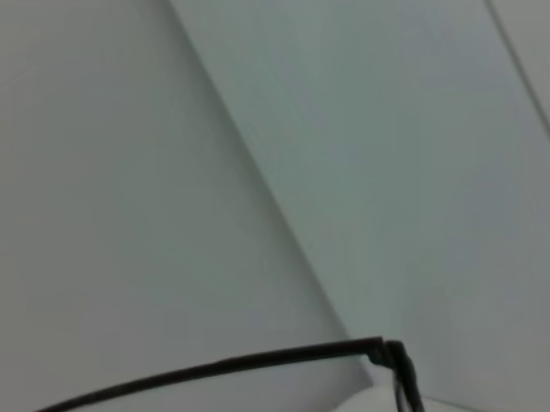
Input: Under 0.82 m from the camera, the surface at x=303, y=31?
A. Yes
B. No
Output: A
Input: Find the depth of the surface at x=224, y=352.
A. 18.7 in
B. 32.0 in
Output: B
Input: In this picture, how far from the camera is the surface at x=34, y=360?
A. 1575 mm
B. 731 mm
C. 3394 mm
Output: B
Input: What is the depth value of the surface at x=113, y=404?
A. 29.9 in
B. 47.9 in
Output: A
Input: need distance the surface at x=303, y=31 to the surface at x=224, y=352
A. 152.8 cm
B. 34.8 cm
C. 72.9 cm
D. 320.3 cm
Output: B
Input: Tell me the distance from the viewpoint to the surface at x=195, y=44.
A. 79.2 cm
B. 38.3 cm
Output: A
